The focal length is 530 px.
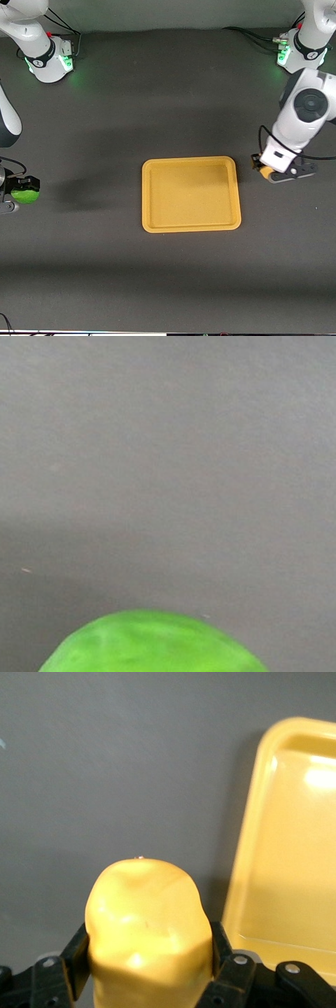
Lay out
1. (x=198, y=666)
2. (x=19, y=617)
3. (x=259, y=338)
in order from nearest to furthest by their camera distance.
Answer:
1. (x=198, y=666)
2. (x=259, y=338)
3. (x=19, y=617)

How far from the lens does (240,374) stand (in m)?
0.30

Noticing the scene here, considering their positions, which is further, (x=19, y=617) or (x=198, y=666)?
(x=19, y=617)

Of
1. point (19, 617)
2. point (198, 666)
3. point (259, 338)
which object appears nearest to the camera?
point (198, 666)

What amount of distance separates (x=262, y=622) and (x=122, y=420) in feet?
0.47

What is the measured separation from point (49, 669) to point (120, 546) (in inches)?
6.86

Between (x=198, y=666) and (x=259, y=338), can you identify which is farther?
(x=259, y=338)

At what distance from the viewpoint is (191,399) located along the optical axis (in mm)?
299

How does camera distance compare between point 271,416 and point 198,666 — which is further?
point 271,416

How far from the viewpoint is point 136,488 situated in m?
0.30

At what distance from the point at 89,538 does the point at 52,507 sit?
2.8 cm

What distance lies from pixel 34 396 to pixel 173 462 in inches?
3.35

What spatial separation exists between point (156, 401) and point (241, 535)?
0.09 metres

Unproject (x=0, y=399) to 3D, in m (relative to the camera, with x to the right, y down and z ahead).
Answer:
(-0.093, -0.058, 0.303)

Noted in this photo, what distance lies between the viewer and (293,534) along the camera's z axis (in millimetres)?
305

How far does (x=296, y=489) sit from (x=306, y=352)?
0.07 m

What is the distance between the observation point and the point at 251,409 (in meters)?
0.30

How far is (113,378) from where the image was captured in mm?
299

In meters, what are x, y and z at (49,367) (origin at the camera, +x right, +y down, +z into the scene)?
(-0.065, -0.074, 0.300)

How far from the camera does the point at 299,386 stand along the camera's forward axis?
0.30 metres

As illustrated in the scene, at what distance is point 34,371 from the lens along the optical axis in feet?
0.98

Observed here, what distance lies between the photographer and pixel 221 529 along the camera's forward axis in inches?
12.04

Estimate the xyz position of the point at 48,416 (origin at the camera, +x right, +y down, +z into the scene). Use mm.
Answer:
(-67, -48, 303)
